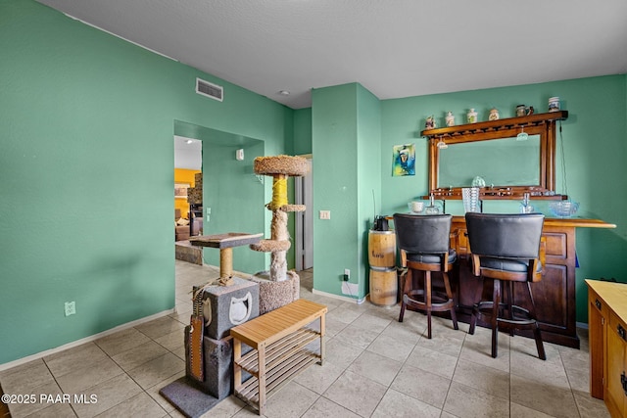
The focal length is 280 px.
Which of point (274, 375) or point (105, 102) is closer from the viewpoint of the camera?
point (274, 375)

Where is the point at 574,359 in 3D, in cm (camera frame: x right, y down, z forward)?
(207, 120, 221)

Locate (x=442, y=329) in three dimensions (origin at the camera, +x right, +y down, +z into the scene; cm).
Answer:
(126, 117, 272)

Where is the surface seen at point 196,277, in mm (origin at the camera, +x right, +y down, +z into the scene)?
(-1874, 1098, 4469)

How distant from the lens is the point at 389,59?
2848mm

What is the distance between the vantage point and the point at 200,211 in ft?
23.5

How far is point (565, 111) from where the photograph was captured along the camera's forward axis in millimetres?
3041

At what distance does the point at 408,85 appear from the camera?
3.49 meters

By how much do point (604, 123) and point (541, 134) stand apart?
536 mm

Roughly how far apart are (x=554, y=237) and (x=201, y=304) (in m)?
2.99

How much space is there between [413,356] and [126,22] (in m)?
3.64

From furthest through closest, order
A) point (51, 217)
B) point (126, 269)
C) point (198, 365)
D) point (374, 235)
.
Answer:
point (374, 235)
point (126, 269)
point (51, 217)
point (198, 365)

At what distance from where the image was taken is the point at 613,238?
9.57 feet

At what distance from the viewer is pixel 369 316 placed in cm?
304

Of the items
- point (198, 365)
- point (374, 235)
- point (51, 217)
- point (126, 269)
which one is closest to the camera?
point (198, 365)

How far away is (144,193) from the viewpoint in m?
2.80

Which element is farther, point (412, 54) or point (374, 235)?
point (374, 235)

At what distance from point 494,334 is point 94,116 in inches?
152

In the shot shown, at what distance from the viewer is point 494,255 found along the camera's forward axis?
7.32 ft

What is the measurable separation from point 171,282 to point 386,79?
133 inches

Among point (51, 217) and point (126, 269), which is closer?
point (51, 217)

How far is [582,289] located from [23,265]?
5215 millimetres

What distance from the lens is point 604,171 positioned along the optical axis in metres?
2.96
